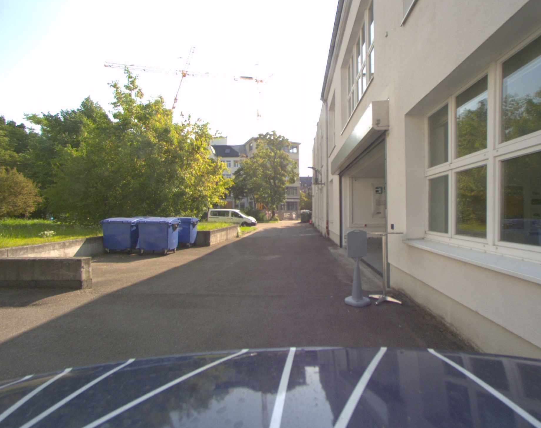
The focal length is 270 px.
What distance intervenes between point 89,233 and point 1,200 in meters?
7.07

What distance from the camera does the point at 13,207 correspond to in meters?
15.7

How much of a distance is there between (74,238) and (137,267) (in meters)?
4.15

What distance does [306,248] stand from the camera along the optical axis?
40.3ft

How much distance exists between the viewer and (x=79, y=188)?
14.3 meters

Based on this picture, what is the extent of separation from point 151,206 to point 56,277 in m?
10.8

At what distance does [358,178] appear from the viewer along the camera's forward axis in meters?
10.8

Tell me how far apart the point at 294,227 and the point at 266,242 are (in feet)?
39.5

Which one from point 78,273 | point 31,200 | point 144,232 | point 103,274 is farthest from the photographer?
point 31,200

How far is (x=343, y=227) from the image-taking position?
1142cm

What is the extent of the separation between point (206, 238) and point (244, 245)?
223 cm

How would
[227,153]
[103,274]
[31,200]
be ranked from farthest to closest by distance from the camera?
[227,153] → [31,200] → [103,274]

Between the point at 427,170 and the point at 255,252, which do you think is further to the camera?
the point at 255,252

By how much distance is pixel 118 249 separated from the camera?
398 inches

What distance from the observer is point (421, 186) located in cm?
420

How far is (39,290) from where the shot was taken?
533 centimetres

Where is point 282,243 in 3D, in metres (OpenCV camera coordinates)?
(0.77, 1.60, 14.82)

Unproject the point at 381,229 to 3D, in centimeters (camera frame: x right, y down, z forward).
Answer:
(485, 68, 1120)

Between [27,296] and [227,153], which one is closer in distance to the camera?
[27,296]

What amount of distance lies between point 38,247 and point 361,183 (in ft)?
37.5

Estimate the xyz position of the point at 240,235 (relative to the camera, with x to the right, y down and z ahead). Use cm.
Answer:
(-188, 141, 1803)

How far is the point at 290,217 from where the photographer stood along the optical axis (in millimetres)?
53374

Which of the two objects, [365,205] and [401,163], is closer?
[401,163]
